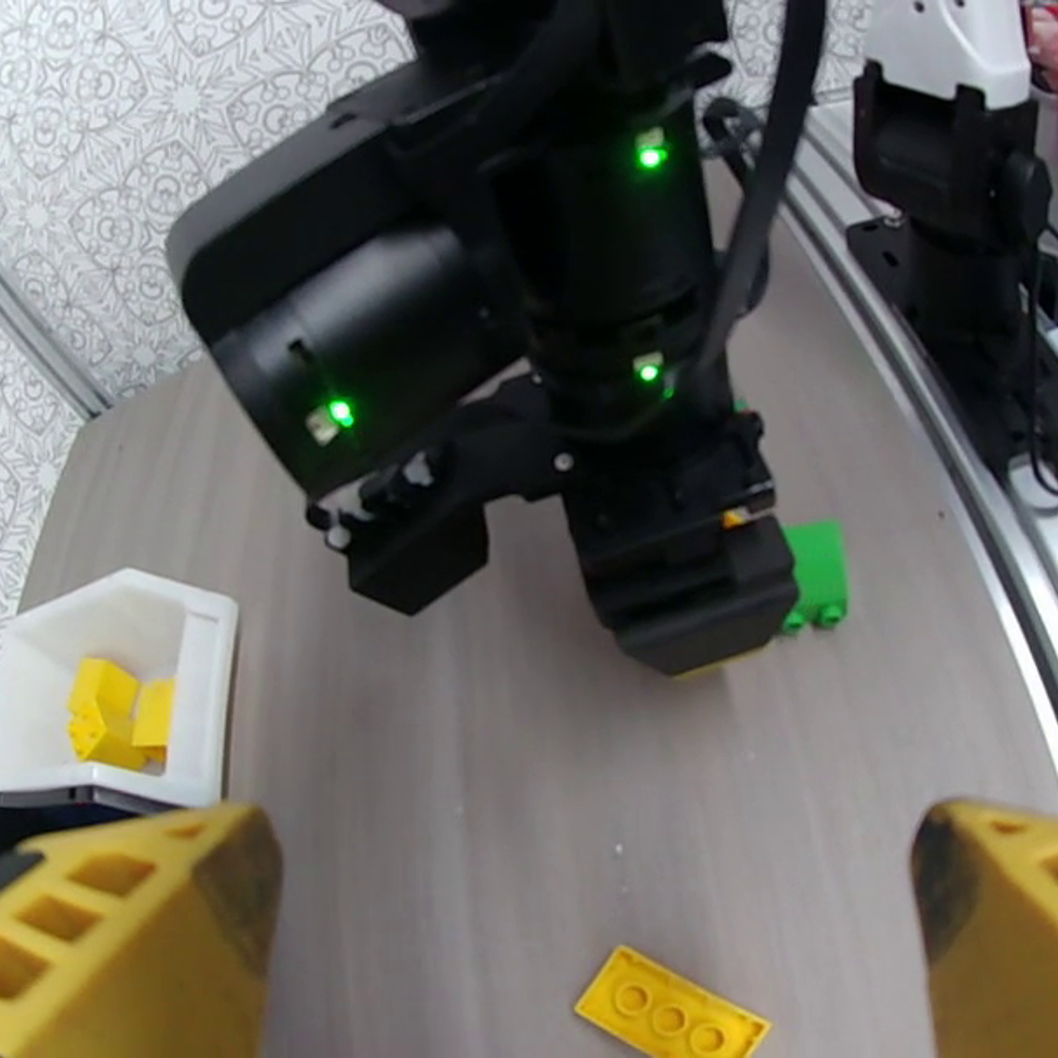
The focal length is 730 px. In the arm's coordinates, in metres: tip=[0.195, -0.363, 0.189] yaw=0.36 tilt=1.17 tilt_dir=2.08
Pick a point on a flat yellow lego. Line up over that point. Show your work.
Flat yellow lego: pixel (669, 1010)
Spot straight below the gripper: (744, 928)
Offset right in the image ≈ -0.027 m
Offset up in the image ≈ -0.029 m
Image right, in the arm's axes = (cos(yaw), sin(yaw)) = (cos(0.36), sin(0.36)) = (0.936, 0.352)
Image up, in the arm's axes = (-sin(yaw), cos(yaw)) = (-0.352, 0.936)
Move = offset right * image right + offset up * image up = -0.027 * (0.936, 0.352) + (-0.029) * (-0.352, 0.936) = (-0.015, -0.037) m
New position = tip + move = (0.195, -0.363) + (-0.015, -0.037) = (0.180, -0.400) m
Distance to move = sqrt((-0.015)^2 + (-0.037)^2) = 0.040 m
Lined up already (within 0.02 m)? 0.040 >= 0.02, so no
